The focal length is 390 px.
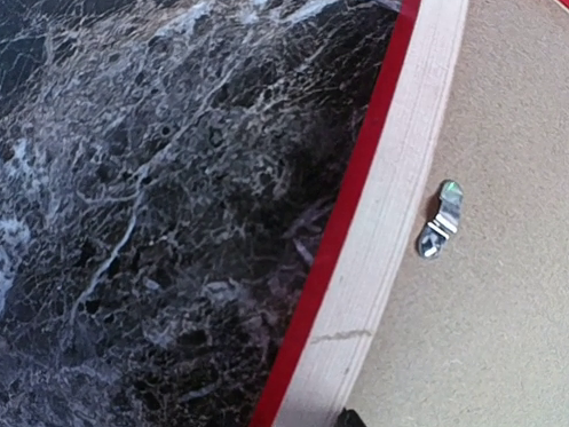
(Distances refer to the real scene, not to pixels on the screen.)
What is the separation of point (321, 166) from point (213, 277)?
0.042m

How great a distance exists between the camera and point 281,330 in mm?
104

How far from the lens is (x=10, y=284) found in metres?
0.091

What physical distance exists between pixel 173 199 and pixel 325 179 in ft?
0.136

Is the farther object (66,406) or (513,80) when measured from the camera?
(513,80)

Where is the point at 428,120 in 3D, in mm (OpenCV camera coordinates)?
(36, -23, 93)

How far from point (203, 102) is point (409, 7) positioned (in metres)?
0.064

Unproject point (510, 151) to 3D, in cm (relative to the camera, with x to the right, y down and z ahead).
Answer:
(7.2, -2.0, 11.1)

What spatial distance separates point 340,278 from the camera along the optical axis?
87 millimetres

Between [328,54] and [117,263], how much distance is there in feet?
0.276

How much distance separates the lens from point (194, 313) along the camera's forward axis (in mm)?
100

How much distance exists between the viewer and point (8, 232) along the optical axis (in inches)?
3.60

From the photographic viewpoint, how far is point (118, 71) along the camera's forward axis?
0.324ft

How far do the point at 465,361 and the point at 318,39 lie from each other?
10.6 cm

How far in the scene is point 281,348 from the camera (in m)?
0.094

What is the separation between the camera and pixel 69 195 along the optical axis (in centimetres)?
9.5

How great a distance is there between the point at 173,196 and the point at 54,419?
3.01 inches

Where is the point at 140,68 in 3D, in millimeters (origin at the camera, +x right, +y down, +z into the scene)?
(-40, -41, 100)

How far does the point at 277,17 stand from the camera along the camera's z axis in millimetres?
107
